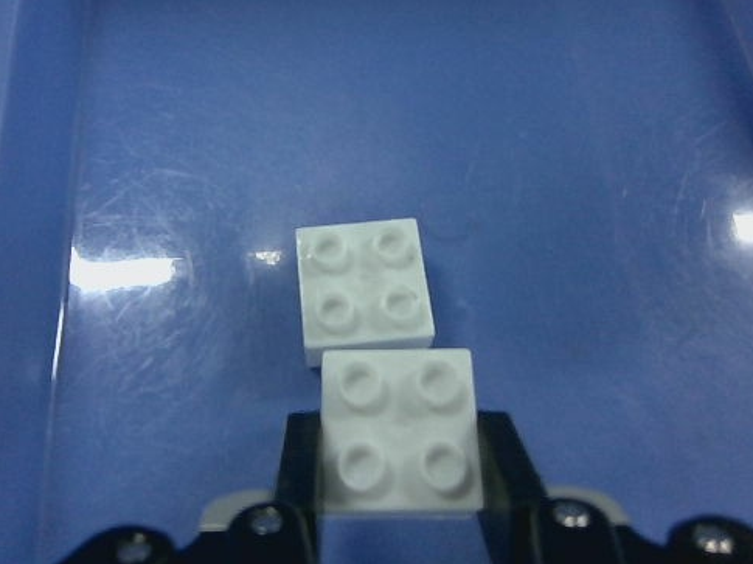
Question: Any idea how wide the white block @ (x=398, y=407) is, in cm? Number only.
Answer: 3.1

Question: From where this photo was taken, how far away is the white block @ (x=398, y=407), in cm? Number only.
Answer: 14.9

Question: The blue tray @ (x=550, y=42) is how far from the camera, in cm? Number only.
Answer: 24.2

